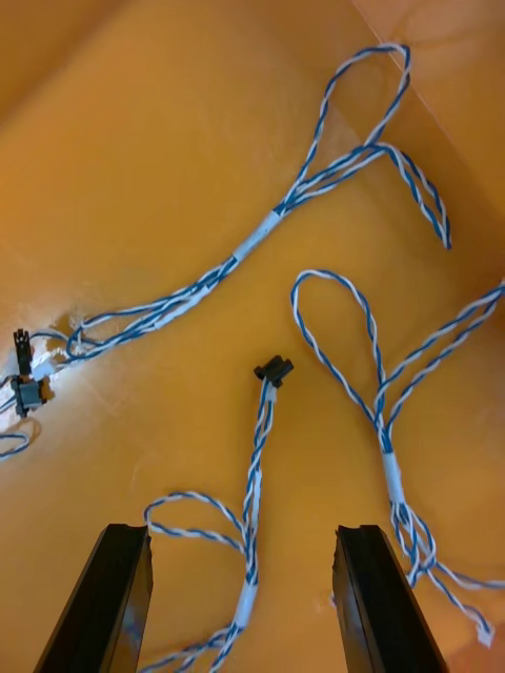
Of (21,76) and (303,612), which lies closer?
(21,76)

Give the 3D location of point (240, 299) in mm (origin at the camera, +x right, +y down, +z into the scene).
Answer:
(-1, -13, 143)

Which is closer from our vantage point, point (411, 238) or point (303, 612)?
point (411, 238)

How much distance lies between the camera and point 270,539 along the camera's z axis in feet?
0.525

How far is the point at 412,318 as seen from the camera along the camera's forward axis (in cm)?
14.3

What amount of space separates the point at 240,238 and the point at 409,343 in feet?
0.227

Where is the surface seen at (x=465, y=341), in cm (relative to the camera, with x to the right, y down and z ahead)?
(7.8, 0.2, 14.5)

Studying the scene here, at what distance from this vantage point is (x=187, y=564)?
0.162m

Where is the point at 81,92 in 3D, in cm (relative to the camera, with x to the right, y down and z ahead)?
(-5.2, -7.9, 13.2)

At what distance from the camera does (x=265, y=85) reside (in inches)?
5.15

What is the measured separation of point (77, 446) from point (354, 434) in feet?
0.335

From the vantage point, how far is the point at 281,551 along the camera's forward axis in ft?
0.528

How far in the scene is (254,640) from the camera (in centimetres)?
16.9

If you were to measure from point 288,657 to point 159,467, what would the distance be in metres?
0.100

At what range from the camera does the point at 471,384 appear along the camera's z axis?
5.81 inches

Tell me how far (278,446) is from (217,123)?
0.370 feet

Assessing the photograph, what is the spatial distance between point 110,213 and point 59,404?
0.231 feet

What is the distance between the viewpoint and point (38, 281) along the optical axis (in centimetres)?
14.2

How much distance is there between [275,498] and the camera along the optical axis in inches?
6.17
